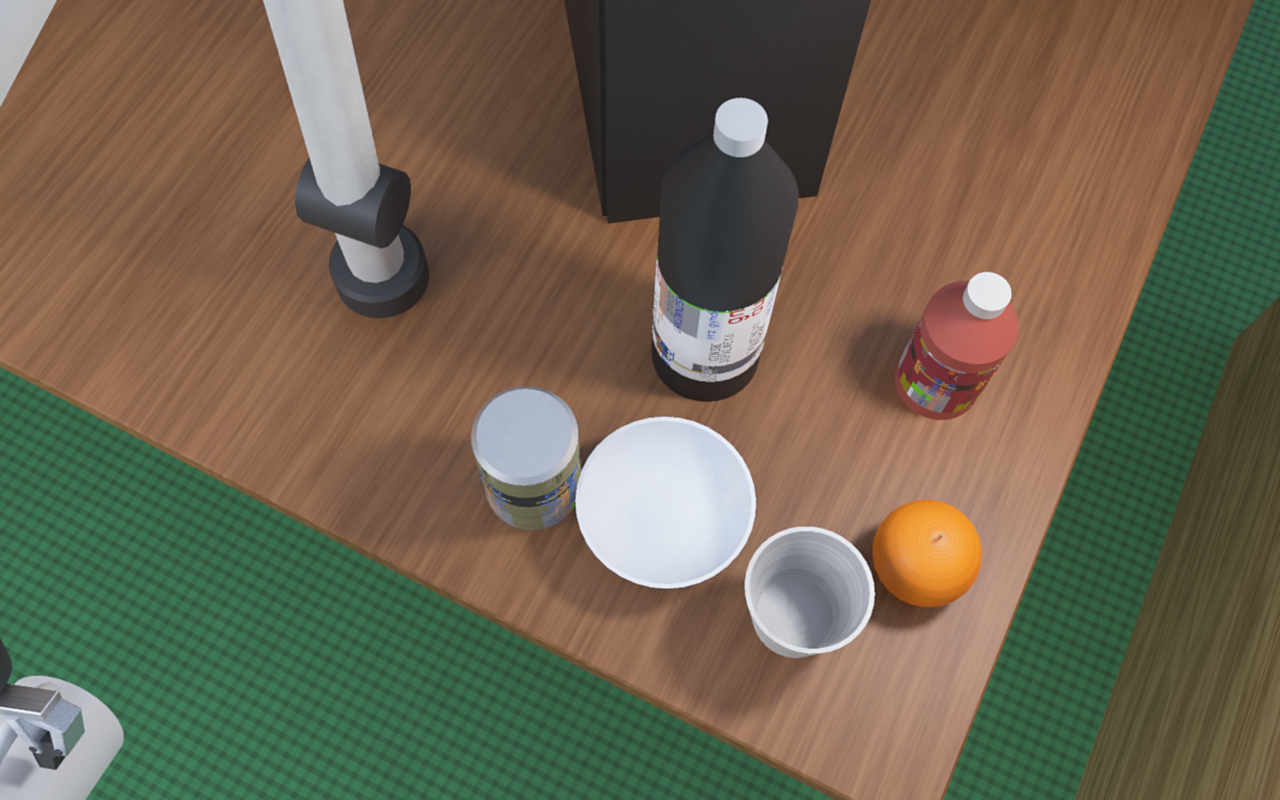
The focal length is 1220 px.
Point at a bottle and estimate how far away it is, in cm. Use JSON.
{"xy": [957, 347], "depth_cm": 87.3}
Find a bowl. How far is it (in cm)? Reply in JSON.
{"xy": [665, 502], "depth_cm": 93.7}
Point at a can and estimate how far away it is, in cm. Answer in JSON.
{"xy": [528, 456], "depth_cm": 83.7}
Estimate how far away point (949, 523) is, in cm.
86.6
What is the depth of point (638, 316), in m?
1.005
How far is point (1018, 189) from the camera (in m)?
1.061
